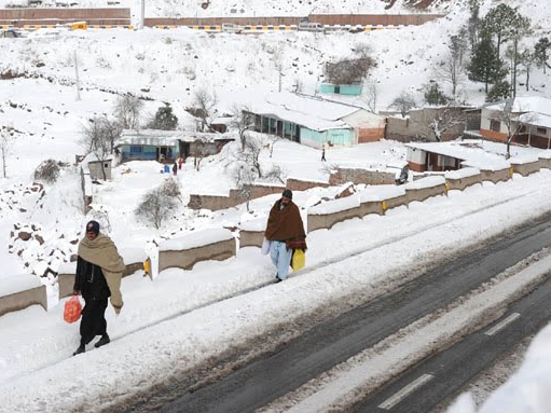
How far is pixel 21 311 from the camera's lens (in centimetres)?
965

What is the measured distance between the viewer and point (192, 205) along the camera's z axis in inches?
1668

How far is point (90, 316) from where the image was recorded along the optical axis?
8.55 meters

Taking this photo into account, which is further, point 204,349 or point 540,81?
point 540,81

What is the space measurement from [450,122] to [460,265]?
45.8m

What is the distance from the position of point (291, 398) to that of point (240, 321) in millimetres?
2163

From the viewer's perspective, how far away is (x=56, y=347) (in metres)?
8.68

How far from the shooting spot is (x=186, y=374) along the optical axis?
7.98 meters

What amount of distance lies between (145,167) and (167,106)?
13904mm

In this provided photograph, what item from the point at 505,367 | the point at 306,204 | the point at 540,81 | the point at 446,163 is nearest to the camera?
the point at 505,367

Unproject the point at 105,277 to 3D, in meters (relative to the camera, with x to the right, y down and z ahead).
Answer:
(-2.05, 0.86, 8.67)

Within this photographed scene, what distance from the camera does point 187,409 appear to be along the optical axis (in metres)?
7.23

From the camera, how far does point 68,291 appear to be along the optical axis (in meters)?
10.6

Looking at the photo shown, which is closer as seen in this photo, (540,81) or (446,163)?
(446,163)

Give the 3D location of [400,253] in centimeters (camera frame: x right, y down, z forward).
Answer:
(222, 84, 1295)

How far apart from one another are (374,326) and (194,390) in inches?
114

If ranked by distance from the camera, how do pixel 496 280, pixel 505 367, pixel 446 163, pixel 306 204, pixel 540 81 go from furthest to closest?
pixel 540 81
pixel 446 163
pixel 306 204
pixel 496 280
pixel 505 367

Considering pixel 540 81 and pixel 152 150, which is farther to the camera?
pixel 540 81

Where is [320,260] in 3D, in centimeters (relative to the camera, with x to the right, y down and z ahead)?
(78, 93, 1258)

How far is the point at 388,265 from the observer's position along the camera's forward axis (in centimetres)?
1222

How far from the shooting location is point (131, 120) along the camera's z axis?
60.1m

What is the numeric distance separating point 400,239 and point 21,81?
6395 cm

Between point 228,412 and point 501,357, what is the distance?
3364 millimetres
